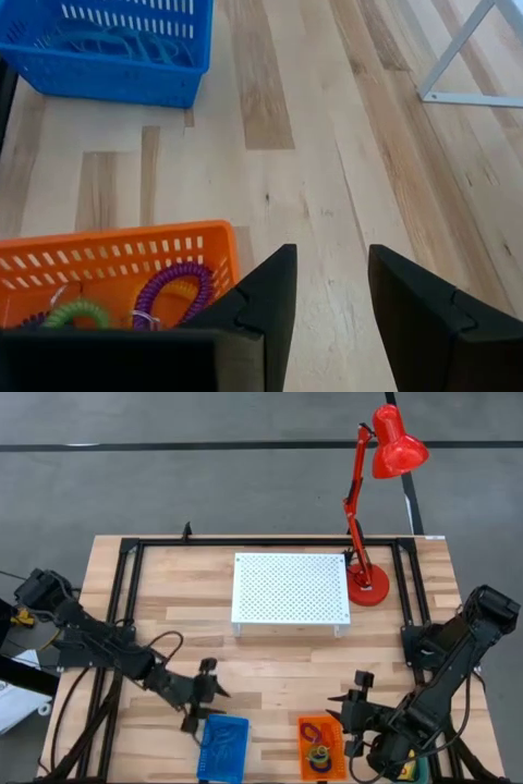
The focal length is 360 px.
my fingertips and the orange basket at x=83, y=253, less than 30 cm apart? Answer in JSON. Answer: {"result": true}
